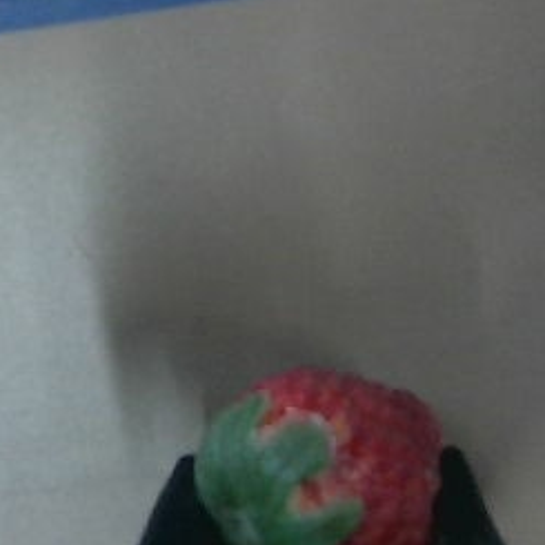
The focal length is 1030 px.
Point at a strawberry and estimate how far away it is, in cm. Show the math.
Pixel: (314, 468)
Edges: (197, 489), (430, 513)
Size in pixels = √((430 − 197)² + (513 − 489)²) = 234 px
Physical size ≈ 3.0 cm
Depth = focal length × physical size / size in pixels = 1030 × 3.0 / 234 = 13.2 cm
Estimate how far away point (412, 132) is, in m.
0.146
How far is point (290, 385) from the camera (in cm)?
14.0
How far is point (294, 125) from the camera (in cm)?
14.6
